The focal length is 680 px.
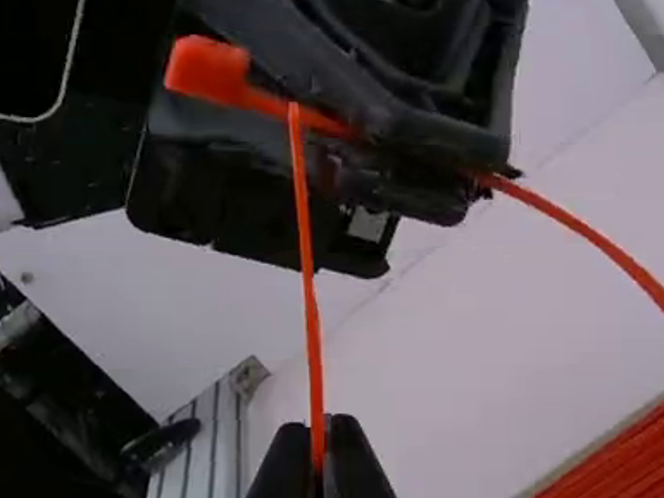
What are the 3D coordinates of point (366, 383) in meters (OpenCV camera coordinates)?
(0.036, 0.141, 0.726)

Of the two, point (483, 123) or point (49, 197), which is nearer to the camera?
point (483, 123)

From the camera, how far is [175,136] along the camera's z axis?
0.130 meters

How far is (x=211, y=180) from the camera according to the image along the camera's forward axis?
146mm

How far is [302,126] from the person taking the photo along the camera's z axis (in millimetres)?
84

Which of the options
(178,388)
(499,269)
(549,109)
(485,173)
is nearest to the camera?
(485,173)

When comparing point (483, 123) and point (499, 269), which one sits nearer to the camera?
point (483, 123)

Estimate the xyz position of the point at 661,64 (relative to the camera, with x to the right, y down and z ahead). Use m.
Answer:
(0.400, -0.225, 0.815)

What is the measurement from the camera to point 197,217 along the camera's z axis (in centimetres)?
14.9

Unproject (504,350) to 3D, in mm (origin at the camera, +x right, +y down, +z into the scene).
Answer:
(155, 91, 622)

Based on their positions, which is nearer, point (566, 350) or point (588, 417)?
point (588, 417)

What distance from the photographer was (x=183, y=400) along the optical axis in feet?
2.891

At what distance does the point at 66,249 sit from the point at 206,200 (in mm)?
704

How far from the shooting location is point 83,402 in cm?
194.1

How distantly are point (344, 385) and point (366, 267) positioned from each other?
1.965 feet

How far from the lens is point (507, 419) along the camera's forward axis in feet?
1.822

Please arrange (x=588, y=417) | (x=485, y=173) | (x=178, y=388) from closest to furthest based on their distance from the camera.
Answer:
(x=485, y=173) → (x=588, y=417) → (x=178, y=388)

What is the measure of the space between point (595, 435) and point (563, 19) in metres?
0.502

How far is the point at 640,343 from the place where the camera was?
525 millimetres

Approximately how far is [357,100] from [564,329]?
55.8cm

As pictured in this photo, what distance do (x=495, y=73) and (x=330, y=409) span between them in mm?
665

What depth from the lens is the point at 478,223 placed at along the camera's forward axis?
2.710ft

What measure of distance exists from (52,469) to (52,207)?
2077 millimetres
